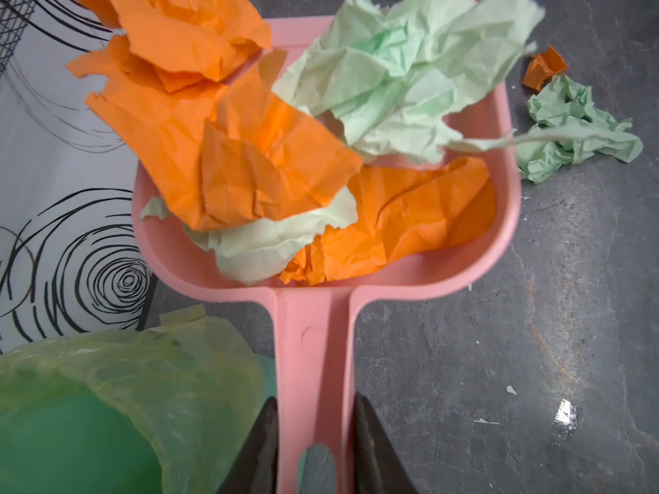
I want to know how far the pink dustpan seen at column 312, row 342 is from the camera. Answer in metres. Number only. 0.09
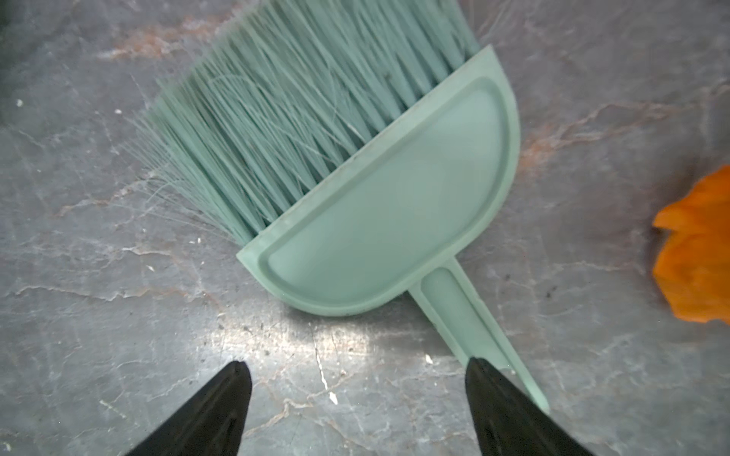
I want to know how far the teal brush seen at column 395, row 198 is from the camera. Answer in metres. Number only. 0.11
